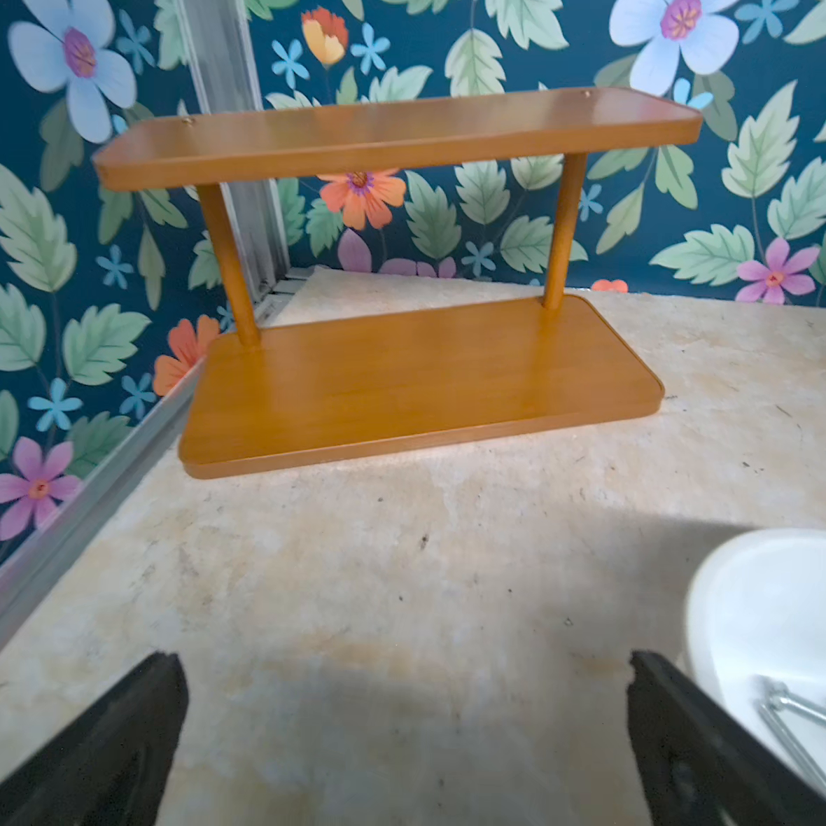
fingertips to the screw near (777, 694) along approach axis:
5.1 cm
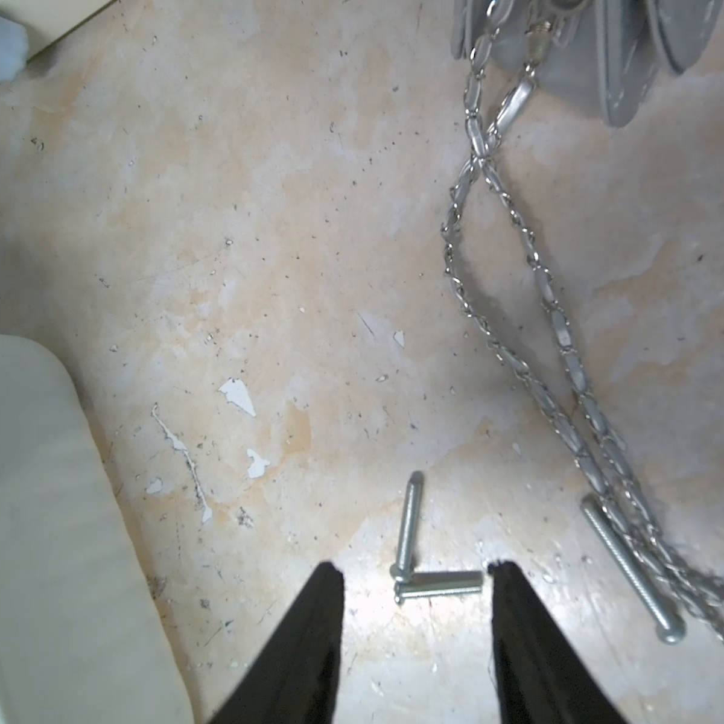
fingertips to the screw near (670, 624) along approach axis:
1.3 cm
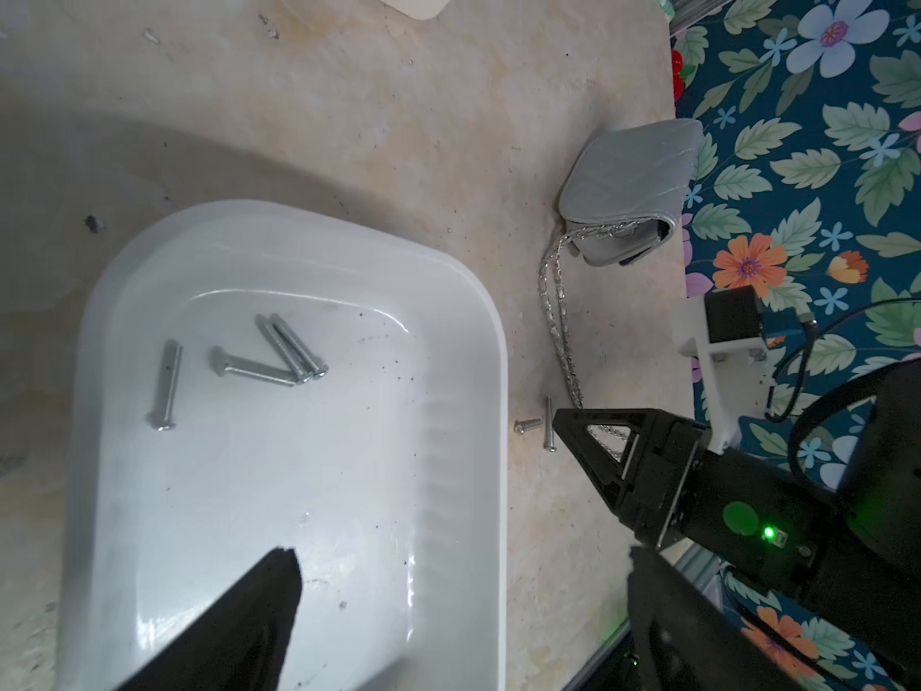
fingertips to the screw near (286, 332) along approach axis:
11.0 cm
